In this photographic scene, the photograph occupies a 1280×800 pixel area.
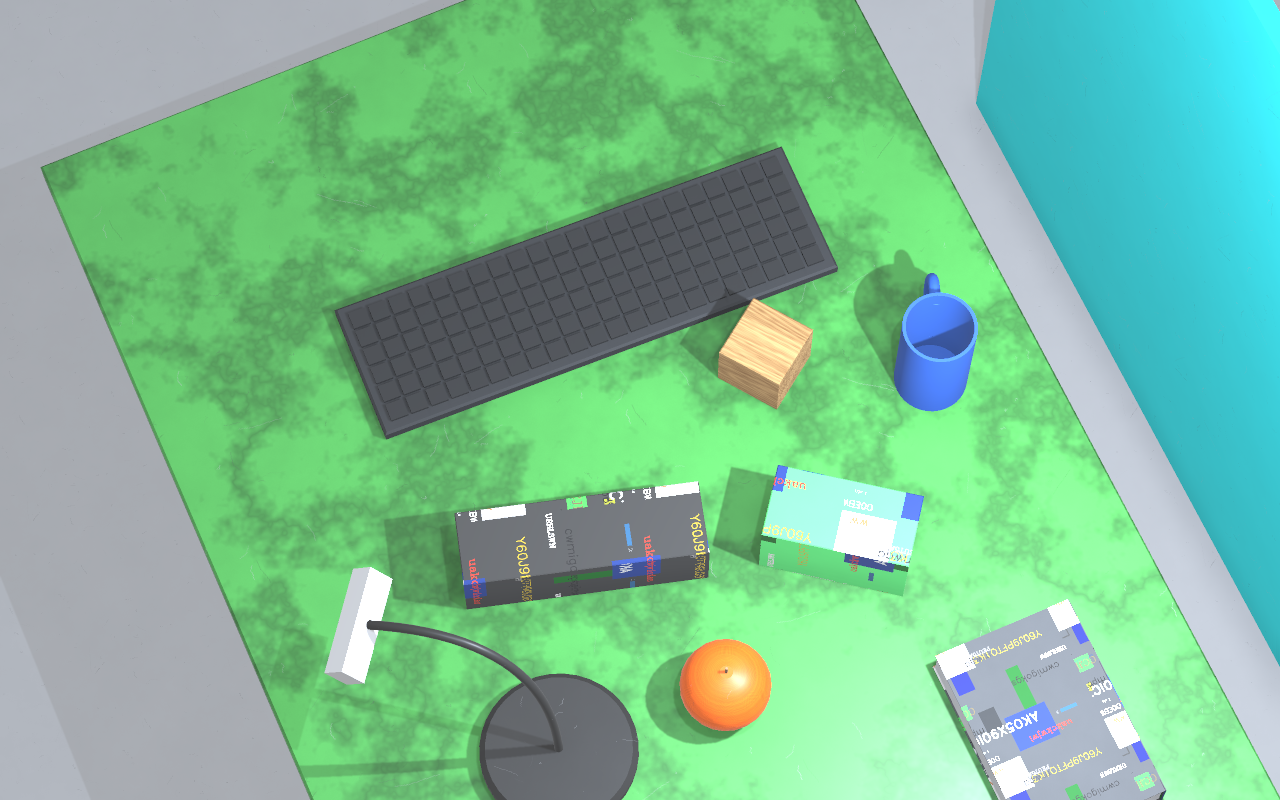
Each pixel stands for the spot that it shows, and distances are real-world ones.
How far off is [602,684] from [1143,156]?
0.895m

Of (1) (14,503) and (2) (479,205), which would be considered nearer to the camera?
(2) (479,205)

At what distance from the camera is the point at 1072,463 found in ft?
10.519

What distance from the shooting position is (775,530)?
10.168 feet

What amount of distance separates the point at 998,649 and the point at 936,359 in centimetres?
25.4

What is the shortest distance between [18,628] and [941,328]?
120.9 centimetres

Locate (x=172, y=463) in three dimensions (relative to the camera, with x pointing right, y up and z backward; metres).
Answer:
(-0.413, -0.056, -3.206)

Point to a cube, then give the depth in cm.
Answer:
(765, 353), 318.0 cm

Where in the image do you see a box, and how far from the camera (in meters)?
(582, 545), 3.108 meters

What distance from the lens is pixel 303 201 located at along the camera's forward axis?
3.302m

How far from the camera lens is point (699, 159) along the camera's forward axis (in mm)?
3318

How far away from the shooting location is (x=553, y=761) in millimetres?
3085

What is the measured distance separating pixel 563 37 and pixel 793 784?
2.441 ft

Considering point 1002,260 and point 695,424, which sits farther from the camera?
point 1002,260

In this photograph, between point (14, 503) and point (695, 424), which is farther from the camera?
point (14, 503)

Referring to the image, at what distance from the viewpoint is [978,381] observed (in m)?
3.236

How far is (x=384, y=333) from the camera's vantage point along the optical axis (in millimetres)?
3235

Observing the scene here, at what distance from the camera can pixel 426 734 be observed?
311.3cm

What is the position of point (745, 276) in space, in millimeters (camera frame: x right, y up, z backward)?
(95, 111, -3256)
